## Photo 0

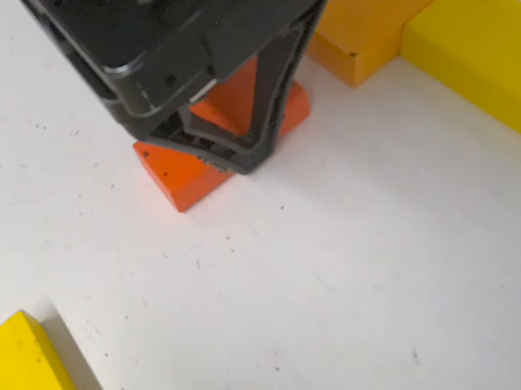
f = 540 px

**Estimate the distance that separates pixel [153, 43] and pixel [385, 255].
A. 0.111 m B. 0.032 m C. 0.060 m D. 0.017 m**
A.

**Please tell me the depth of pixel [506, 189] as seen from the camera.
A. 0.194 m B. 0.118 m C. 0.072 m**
A.

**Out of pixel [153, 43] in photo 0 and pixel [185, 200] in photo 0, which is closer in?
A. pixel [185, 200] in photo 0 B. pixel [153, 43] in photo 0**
B.

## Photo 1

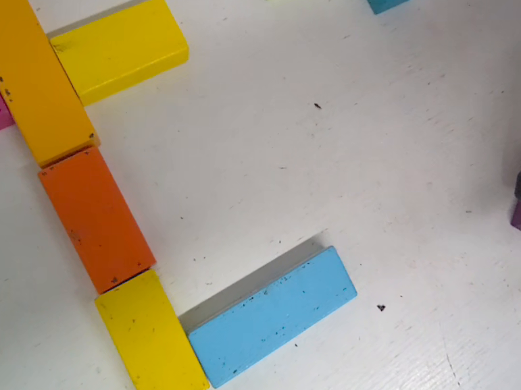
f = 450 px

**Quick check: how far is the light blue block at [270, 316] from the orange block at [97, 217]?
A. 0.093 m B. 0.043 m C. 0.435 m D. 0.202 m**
A.

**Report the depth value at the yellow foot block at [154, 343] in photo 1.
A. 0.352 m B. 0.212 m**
B.

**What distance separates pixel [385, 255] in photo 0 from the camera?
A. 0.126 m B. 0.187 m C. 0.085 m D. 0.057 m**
B.

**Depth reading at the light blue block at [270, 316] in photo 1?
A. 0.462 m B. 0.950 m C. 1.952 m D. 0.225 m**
D.

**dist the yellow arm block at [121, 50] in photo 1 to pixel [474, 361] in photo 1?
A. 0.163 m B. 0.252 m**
B.

